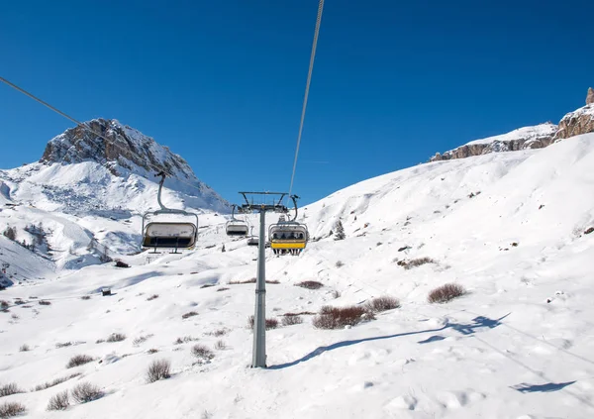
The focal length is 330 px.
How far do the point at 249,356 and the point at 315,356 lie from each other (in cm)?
250

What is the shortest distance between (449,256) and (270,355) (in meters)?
15.2

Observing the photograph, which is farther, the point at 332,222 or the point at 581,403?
the point at 332,222

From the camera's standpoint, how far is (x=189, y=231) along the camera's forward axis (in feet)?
44.9

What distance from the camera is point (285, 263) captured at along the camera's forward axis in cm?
4131

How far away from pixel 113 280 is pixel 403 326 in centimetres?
5298

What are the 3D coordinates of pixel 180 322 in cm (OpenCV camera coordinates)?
(-723, 702, 2053)

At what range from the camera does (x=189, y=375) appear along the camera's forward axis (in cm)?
924

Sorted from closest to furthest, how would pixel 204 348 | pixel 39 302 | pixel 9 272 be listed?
1. pixel 204 348
2. pixel 39 302
3. pixel 9 272

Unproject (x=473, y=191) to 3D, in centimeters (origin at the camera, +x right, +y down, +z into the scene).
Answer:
(2912, -294, 5441)

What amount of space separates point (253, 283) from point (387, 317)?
23.2 meters

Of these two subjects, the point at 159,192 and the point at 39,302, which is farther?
the point at 39,302

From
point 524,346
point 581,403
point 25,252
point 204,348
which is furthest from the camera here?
point 25,252

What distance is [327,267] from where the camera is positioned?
32562 mm

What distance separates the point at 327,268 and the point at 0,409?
25736 mm

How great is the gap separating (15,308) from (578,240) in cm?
4839

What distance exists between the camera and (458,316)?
10.5 m

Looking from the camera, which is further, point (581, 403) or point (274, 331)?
point (274, 331)

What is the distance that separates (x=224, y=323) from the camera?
734 inches

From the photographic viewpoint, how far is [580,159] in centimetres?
2408

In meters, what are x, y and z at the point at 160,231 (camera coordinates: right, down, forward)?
(-5.87, 0.94, 14.23)

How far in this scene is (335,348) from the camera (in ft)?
30.5

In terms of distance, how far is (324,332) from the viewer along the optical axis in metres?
11.2
